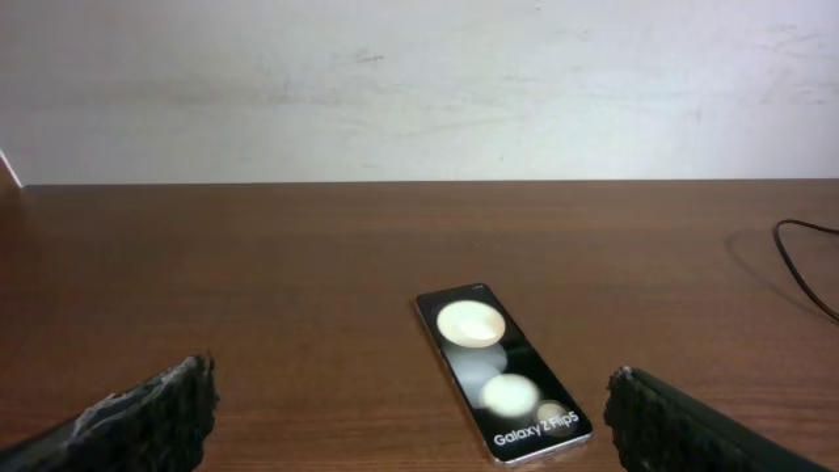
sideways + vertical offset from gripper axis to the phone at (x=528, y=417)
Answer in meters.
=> right by 0.072 m / down by 0.157 m
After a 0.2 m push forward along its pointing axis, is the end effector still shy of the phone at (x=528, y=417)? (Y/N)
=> N
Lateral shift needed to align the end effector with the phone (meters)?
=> right by 0.072 m
